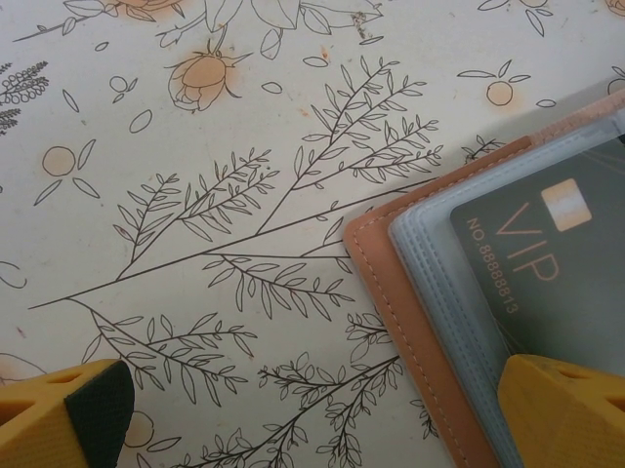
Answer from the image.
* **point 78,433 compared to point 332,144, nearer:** Point 78,433
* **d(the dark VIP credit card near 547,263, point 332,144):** 65 mm
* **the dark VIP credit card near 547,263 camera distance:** 93 mm
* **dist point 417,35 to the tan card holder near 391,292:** 81 mm
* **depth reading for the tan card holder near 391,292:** 105 mm
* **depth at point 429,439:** 102 mm
